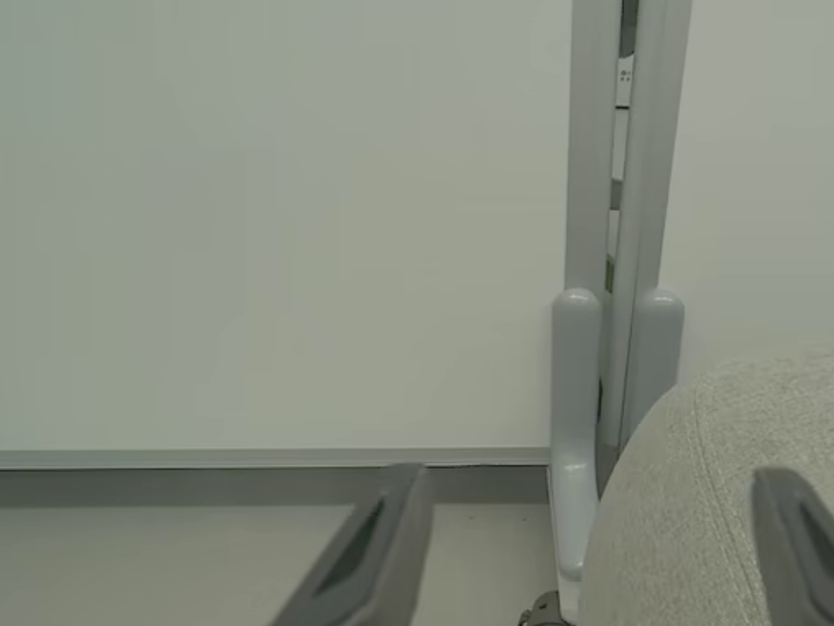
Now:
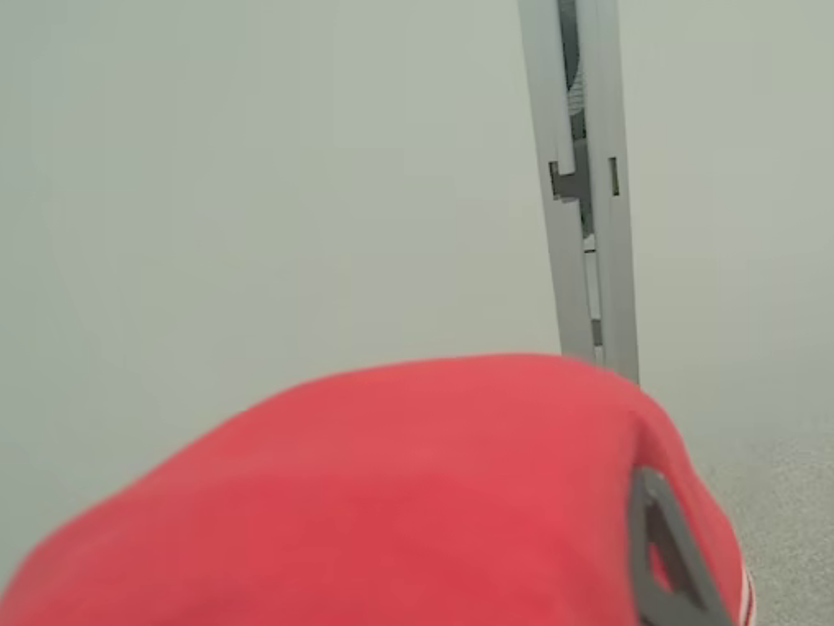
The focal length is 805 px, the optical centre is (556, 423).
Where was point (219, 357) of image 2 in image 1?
[104, 131]
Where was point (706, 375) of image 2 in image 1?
[746, 256]
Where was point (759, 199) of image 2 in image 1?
out of view
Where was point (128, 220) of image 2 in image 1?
out of view
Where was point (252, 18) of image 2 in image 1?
out of view
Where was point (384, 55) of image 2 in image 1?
out of view
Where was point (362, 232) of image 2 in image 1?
out of view
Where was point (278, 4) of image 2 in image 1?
out of view
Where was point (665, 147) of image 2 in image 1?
out of view
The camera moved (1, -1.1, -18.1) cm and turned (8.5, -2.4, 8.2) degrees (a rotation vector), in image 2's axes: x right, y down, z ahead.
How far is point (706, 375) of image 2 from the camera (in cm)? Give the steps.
Same point in image 1: (746, 256)
Lens distortion: small
Corrected for the turn = (746, 256) rotated by (-8.5, 2.4, -8.2) degrees = (760, 349)
Parallax in x = 760 - 706 = 54 px
Pixels from centre = 760 - 556 = 204 px
Depth = (focal length × move right - pixels from centre × move ahead) / parallax = (805 × 1 - 204 × (-18.1)) / 54 = (805 - (-3692.4)) / 54 = 4497.4 / 54 = 83.3 cm
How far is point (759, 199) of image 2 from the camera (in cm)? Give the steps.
Same point in image 1: out of view, so can't triangulate
Estimated depth ≈ 76.7 cm
